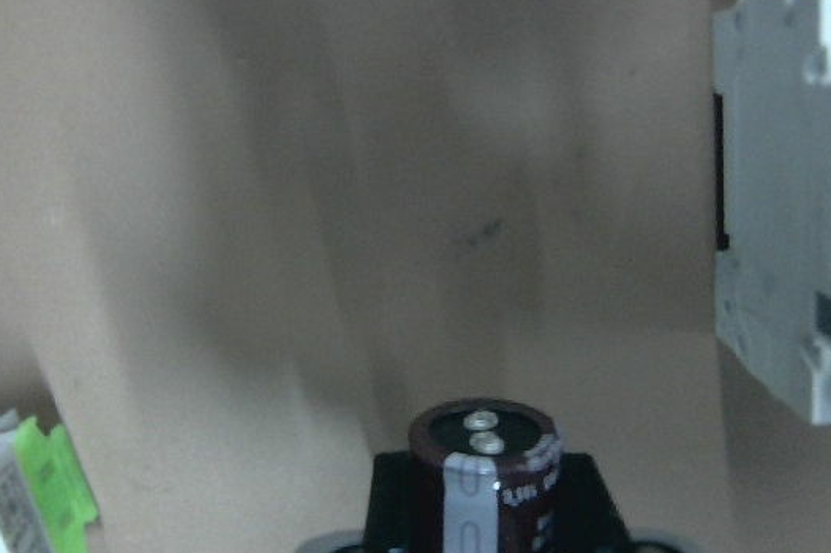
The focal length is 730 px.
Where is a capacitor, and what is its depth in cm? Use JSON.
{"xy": [485, 470], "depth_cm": 12.6}
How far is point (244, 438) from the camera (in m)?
0.17
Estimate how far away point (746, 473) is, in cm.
17.8
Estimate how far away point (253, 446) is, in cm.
17.0
